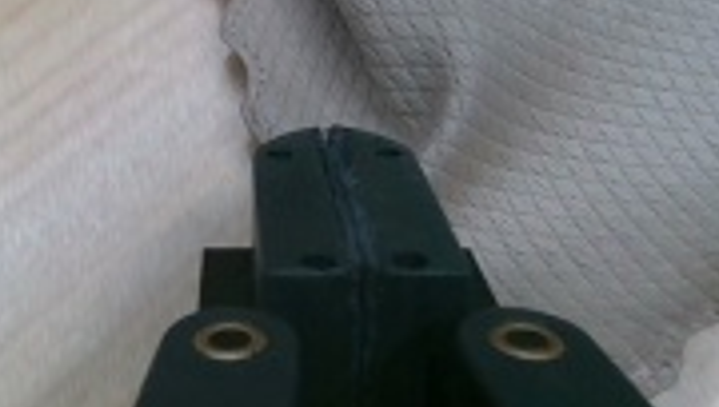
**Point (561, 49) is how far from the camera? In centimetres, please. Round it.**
11 cm.

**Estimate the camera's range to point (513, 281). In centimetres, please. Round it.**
It's roughly 10 cm from the lens.

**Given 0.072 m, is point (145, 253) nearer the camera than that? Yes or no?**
No

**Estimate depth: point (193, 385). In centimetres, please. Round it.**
7 cm from the camera.

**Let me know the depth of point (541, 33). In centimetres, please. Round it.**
11 cm from the camera.

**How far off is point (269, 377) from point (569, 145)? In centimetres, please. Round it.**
They're about 5 cm apart.

